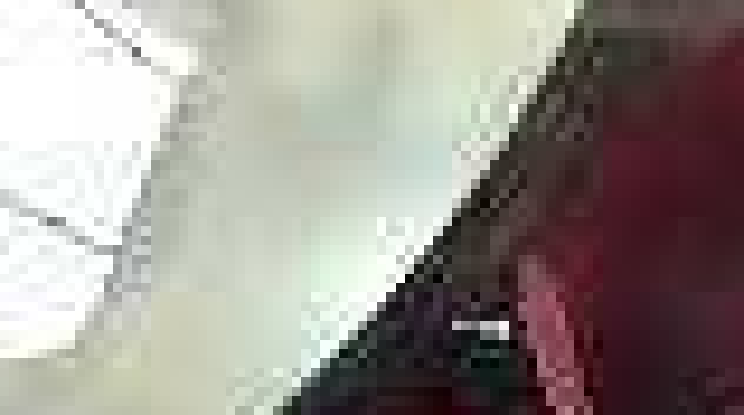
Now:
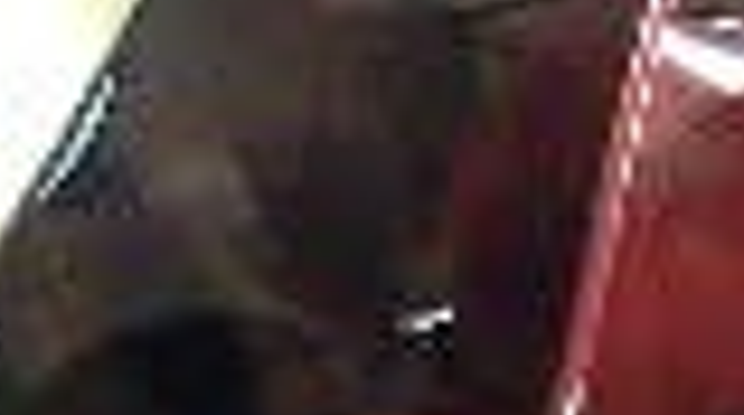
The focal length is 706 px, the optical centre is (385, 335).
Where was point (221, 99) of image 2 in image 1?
hidden
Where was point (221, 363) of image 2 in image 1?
hidden
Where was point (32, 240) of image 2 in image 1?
hidden
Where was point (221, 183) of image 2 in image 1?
hidden
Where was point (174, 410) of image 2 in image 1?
hidden
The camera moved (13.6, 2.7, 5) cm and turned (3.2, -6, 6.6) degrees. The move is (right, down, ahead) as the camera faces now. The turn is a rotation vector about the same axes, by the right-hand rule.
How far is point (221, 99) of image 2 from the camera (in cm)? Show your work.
Same point in image 1: hidden, so can't triangulate
Depth ≈ 92.8 cm
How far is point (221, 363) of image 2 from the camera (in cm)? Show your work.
Same point in image 1: hidden, so can't triangulate
Depth ≈ 96.9 cm
